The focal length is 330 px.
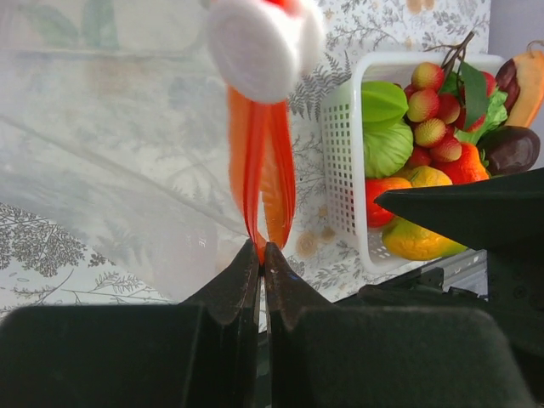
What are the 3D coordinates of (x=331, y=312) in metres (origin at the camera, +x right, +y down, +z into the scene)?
(0.007, 0.011, 0.033)

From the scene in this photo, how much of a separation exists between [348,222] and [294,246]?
8.5 cm

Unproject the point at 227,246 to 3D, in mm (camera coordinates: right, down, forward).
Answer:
(-48, 49, 419)

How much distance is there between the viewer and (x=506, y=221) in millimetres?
163

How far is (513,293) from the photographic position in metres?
0.171

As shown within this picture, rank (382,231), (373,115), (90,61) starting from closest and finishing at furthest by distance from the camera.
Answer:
(90,61), (373,115), (382,231)

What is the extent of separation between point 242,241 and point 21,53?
293 millimetres

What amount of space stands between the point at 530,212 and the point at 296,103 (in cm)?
33.3

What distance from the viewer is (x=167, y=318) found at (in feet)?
0.107

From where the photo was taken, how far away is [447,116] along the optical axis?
418mm

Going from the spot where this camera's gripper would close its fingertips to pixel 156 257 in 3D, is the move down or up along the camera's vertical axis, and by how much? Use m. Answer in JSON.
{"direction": "down", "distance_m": 0.038}

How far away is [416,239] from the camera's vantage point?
0.396 meters

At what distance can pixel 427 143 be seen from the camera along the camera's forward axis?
16.35 inches

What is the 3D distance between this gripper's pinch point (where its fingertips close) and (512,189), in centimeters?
11.8

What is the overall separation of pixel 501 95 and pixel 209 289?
543 mm

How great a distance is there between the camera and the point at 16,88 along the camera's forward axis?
0.943 ft

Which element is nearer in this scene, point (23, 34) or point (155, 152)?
point (23, 34)

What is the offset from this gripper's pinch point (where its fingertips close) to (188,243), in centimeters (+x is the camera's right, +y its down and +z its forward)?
(-8.9, 2.5, 24.2)

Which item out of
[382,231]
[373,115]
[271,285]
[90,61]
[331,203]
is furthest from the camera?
[331,203]

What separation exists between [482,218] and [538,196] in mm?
26

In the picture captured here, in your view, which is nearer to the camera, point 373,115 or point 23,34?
point 23,34

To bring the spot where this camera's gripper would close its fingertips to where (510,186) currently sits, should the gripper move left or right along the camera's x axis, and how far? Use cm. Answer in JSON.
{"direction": "right", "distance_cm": 11.5}

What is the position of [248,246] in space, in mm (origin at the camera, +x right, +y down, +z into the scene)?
(-7, 16, 133)

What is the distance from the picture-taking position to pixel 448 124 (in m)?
0.438

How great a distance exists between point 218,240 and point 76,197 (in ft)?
0.536

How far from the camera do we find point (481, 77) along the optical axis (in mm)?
401

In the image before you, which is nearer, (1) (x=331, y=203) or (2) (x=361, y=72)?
(2) (x=361, y=72)
